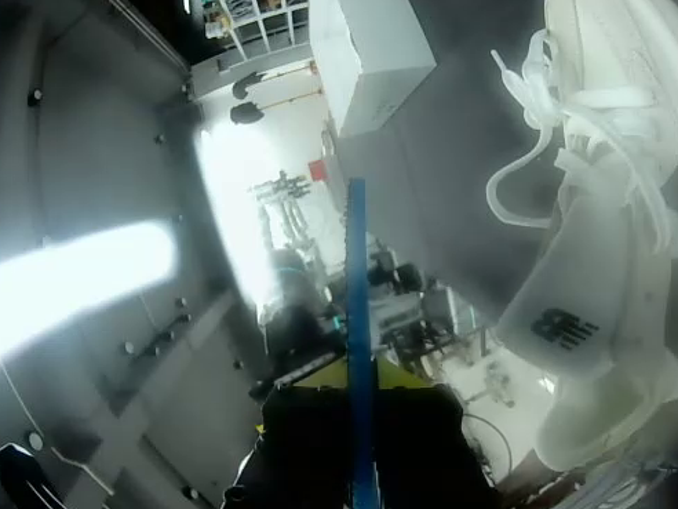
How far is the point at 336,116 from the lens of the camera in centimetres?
58.8

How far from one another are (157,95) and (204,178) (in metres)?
1.66

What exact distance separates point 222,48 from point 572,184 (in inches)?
222.27

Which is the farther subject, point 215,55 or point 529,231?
point 215,55

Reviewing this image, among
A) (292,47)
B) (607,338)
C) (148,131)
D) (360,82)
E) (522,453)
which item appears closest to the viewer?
(607,338)

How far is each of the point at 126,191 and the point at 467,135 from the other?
371.4 cm

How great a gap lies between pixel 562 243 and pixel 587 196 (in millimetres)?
23

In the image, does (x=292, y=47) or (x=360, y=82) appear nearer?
(x=360, y=82)

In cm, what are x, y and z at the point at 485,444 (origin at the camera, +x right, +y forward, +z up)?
(176.5, 272.9, -241.0)

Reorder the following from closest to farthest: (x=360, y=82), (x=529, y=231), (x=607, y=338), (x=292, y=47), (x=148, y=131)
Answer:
(x=607, y=338), (x=529, y=231), (x=360, y=82), (x=148, y=131), (x=292, y=47)

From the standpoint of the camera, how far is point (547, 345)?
0.260ft

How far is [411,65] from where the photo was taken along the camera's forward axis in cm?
29.8

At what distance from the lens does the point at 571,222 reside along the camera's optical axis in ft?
0.28

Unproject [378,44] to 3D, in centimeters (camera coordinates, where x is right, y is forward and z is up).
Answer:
(4.2, 28.9, 25.8)

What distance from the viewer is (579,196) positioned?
85 mm

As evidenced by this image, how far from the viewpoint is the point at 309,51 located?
3907 mm

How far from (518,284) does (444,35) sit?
1.027 ft

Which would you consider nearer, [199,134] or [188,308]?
[188,308]

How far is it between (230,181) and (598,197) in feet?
15.71

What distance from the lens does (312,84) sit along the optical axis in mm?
4080

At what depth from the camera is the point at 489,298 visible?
1.268 feet

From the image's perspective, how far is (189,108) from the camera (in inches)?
161.74

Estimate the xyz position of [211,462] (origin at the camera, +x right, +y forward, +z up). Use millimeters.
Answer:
(-1586, 2564, -2444)
